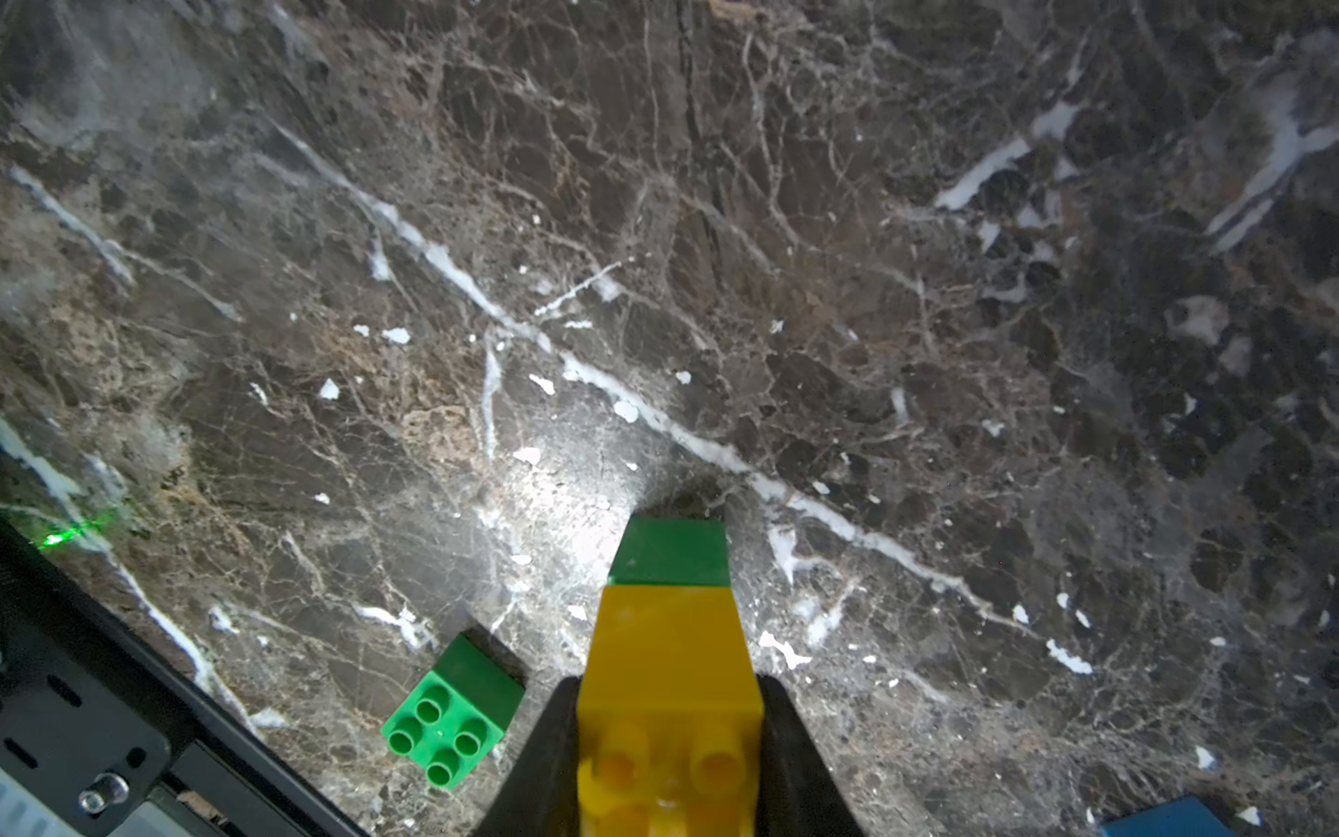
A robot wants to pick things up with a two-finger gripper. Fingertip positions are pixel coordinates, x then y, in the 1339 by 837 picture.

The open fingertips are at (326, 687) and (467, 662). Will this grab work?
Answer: No

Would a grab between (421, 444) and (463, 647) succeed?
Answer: No

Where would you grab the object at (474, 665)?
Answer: [[404, 648], [519, 750]]

